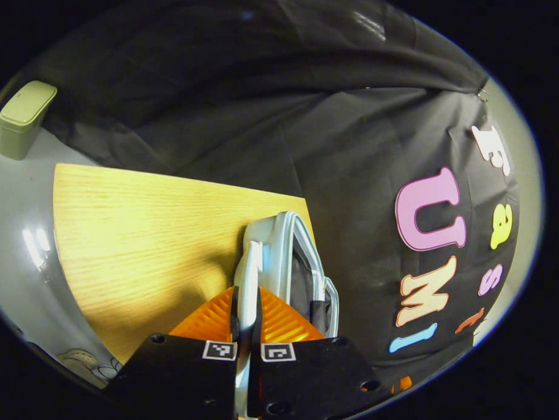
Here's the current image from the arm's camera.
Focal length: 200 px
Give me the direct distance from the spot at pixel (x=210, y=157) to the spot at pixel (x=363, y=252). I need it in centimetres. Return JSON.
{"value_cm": 77.0}

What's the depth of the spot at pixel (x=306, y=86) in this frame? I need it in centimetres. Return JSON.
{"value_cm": 53.5}

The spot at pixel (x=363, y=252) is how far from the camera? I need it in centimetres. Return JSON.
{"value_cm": 68.0}

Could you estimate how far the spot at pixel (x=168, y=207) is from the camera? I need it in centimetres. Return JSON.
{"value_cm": 13.7}

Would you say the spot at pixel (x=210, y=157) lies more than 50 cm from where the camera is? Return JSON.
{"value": true}

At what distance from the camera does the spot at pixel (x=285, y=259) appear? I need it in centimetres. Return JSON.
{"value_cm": 17.1}

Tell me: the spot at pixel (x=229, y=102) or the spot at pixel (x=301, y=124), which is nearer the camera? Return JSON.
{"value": "spot at pixel (x=229, y=102)"}

